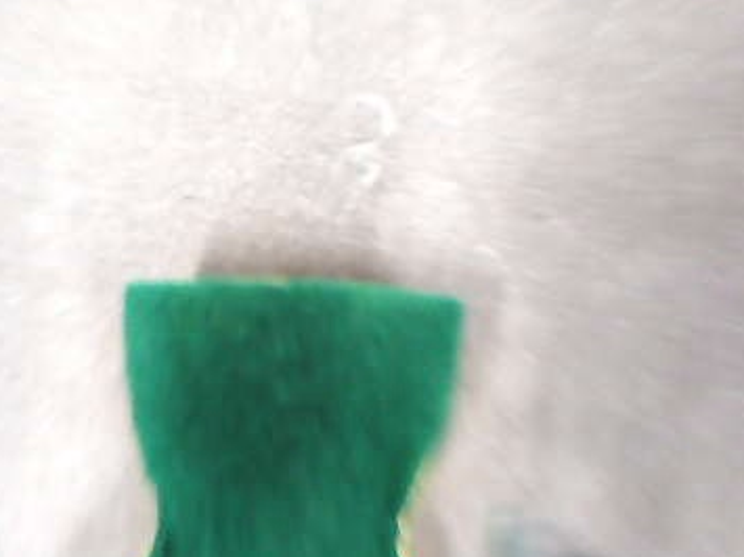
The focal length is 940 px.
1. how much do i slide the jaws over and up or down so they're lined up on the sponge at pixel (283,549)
0.9 cm right; 2.7 cm down
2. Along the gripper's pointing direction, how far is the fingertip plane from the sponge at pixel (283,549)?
about 3.6 cm
